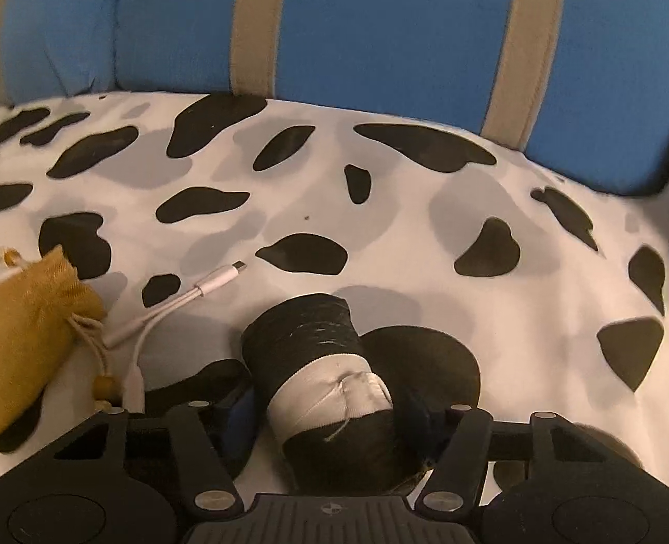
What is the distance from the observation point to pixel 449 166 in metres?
0.244

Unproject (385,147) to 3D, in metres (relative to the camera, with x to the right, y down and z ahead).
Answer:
(0.035, -0.087, 0.259)

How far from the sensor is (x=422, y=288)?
19.3 cm

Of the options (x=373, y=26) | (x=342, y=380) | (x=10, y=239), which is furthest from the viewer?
(x=373, y=26)

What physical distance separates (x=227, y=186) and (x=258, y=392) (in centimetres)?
16.9

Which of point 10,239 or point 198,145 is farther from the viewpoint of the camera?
point 198,145

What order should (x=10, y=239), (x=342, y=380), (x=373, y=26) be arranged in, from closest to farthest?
(x=342, y=380) < (x=10, y=239) < (x=373, y=26)

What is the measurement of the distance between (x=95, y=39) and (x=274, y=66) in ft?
0.746

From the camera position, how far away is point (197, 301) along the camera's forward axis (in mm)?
189

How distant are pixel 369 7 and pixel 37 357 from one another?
0.315m

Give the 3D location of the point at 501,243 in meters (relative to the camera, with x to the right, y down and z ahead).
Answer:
(0.091, -0.017, 0.200)

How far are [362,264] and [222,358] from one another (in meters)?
0.089

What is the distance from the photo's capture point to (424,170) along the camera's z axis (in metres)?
0.241

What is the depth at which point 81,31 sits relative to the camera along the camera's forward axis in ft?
0.981

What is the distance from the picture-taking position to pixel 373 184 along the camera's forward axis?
240 millimetres

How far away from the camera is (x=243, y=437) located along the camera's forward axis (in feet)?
0.358

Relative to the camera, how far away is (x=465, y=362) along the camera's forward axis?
0.163 meters

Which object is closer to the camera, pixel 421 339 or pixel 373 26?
pixel 421 339

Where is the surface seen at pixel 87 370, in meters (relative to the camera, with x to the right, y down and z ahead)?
(-0.116, 0.044, 0.152)

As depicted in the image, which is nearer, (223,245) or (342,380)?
(342,380)

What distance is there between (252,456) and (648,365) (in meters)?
0.211

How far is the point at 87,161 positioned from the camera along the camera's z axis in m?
0.265

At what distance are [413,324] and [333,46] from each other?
22.9 cm
